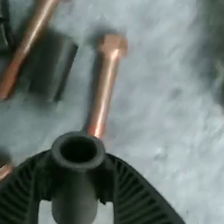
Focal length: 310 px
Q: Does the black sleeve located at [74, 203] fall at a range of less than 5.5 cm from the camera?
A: Nope.
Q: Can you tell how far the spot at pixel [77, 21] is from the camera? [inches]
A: 6.9 in.
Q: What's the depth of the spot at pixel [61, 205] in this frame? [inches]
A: 4.7 in.
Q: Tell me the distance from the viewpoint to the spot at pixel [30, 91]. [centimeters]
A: 16.5 cm.
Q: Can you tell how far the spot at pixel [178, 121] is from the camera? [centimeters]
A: 17.6 cm.
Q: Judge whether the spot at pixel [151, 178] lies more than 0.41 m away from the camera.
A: Nope.
